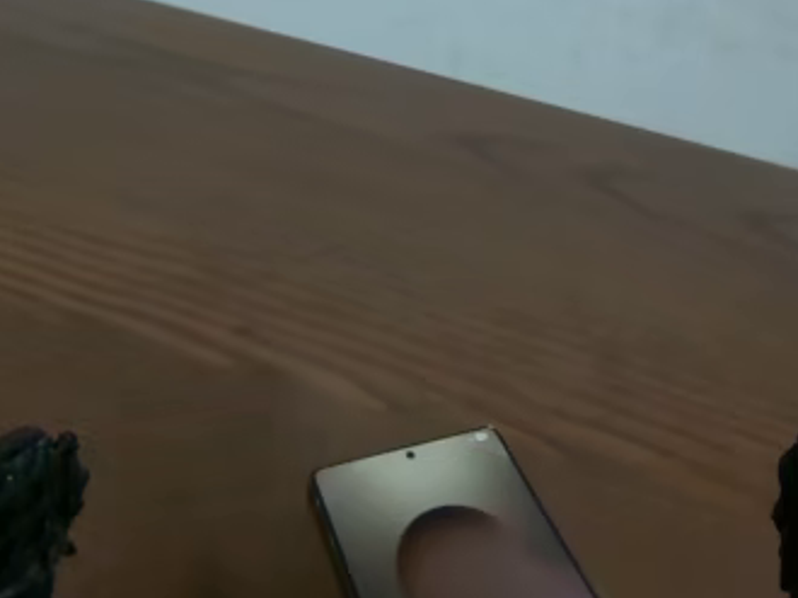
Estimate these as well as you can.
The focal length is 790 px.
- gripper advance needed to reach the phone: 4.2 inches.
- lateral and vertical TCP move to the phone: Right by 0.3 inches / down by 5.8 inches.
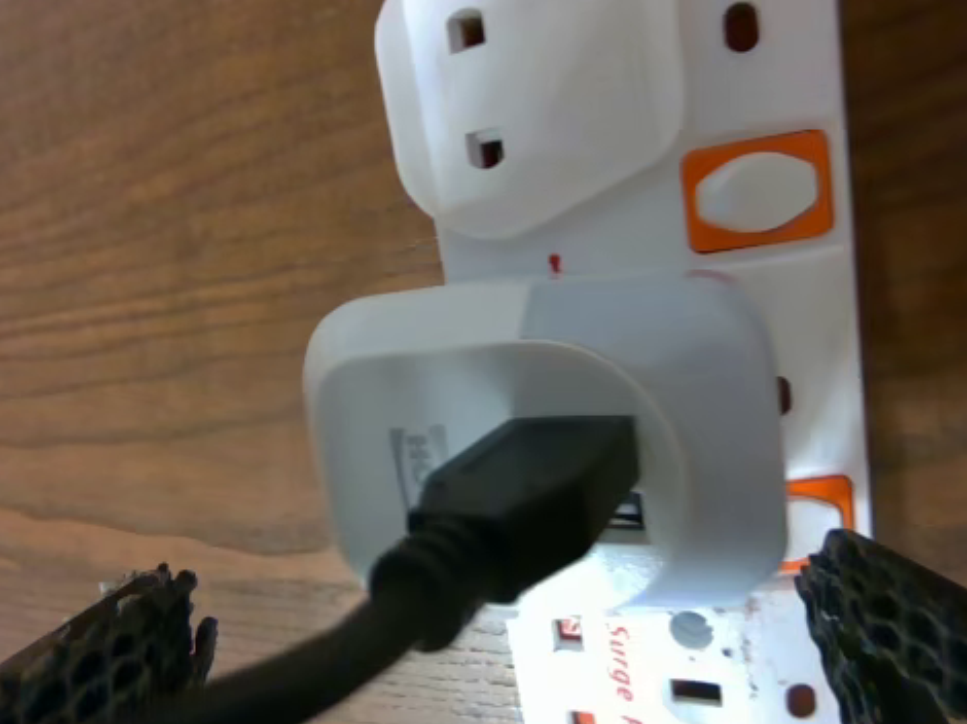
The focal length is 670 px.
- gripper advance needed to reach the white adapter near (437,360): 0.3 inches.
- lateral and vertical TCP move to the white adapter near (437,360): Left by 0.2 inches / up by 1.4 inches.
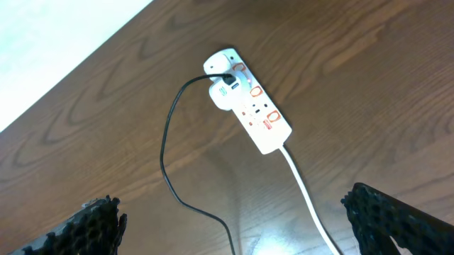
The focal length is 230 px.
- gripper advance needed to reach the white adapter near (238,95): 11.7 inches.
